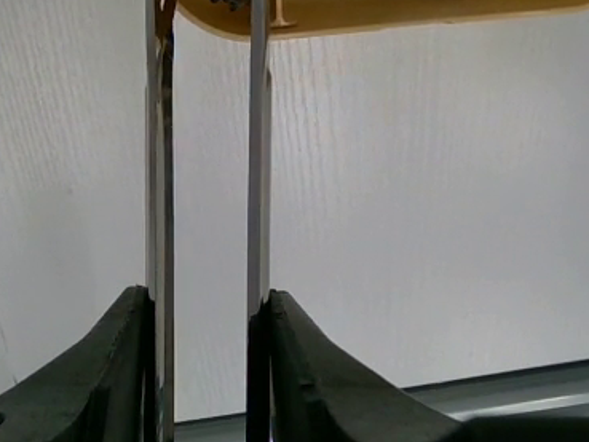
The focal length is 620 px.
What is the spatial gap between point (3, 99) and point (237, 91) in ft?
0.328

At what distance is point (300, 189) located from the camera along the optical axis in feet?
0.985

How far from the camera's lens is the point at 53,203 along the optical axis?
278 mm

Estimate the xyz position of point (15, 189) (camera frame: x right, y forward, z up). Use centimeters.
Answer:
(-12.7, 27.1, 1.5)

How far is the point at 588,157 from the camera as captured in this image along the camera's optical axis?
323 millimetres

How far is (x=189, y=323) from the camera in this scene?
32.4 centimetres

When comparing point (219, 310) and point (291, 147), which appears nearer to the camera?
point (291, 147)

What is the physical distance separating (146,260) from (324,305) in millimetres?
99

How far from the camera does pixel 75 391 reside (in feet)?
0.264

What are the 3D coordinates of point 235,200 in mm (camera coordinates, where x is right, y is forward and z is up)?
(-29, 296, 10)

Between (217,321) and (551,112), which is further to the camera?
(217,321)

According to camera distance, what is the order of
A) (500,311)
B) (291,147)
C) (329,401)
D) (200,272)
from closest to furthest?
(329,401) → (291,147) → (200,272) → (500,311)

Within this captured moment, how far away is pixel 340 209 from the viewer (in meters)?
0.310

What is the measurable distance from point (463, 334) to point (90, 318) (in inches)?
8.15

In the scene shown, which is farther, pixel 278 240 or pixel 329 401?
pixel 278 240

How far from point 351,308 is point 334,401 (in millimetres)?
262

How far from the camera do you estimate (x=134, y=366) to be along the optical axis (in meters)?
0.094

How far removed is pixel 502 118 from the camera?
30.4 cm

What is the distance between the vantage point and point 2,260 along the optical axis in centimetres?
28.6

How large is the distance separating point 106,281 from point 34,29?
12.5 centimetres

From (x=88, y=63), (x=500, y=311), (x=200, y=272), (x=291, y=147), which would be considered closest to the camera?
(x=88, y=63)

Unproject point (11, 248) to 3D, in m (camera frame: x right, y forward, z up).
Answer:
(-0.135, 0.284, -0.013)

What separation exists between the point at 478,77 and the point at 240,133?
0.361 ft
